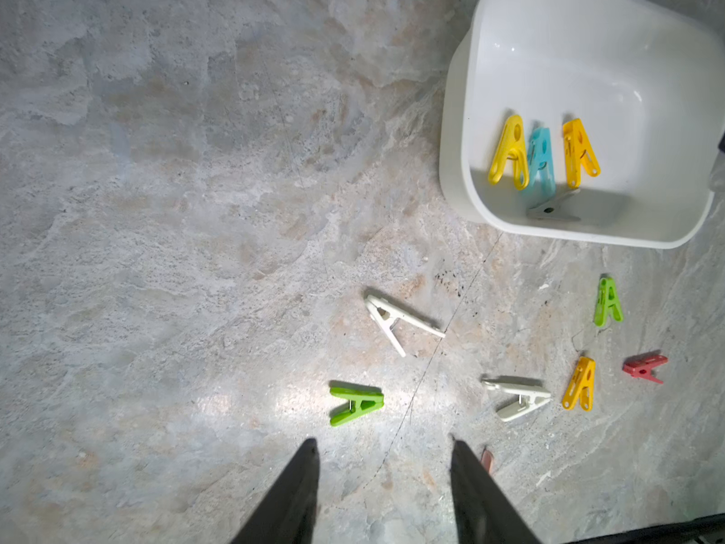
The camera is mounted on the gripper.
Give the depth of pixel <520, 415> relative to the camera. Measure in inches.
around 11 in

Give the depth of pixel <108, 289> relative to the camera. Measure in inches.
around 9 in

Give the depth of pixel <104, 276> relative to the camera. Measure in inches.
around 9 in

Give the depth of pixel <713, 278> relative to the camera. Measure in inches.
around 13 in

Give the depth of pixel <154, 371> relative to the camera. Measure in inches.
around 9 in

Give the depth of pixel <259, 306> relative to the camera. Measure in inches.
around 10 in

